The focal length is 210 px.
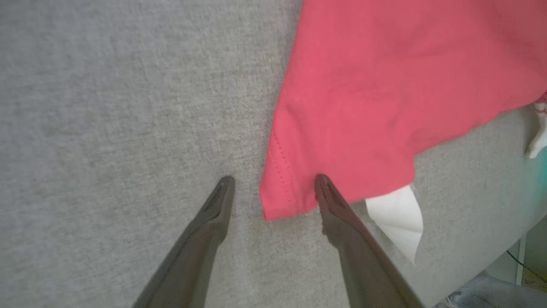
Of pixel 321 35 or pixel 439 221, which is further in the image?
pixel 439 221

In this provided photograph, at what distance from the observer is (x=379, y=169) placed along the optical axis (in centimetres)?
10.8

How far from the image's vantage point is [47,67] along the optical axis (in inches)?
2.82

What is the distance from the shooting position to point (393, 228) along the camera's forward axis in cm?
11.6

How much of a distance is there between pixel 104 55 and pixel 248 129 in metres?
0.062

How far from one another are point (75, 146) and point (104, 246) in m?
0.043

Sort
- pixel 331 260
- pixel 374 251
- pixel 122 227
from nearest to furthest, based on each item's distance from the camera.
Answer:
pixel 374 251 → pixel 122 227 → pixel 331 260

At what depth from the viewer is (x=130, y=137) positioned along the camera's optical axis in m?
0.083

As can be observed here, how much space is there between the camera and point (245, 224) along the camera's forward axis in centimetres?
10.5

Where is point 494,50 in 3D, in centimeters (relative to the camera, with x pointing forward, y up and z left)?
(14.7, 8.5, -16.8)

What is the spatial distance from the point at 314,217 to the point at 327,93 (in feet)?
0.218

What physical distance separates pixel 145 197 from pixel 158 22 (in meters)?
0.072

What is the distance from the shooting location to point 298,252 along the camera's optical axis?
118 millimetres

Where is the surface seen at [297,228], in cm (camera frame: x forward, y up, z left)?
(11.5, -3.6, -1.4)

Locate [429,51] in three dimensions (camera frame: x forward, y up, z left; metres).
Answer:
(0.126, 0.070, -0.098)

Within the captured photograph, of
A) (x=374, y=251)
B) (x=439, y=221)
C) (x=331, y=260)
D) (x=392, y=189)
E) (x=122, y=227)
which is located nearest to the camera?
(x=374, y=251)

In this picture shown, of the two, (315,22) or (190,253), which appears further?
(315,22)

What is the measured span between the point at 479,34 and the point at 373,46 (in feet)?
0.352

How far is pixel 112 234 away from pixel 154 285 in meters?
0.045

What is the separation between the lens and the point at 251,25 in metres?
0.093

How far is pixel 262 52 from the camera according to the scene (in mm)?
96

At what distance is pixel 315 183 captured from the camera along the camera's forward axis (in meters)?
0.099

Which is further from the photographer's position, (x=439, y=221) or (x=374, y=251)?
(x=439, y=221)
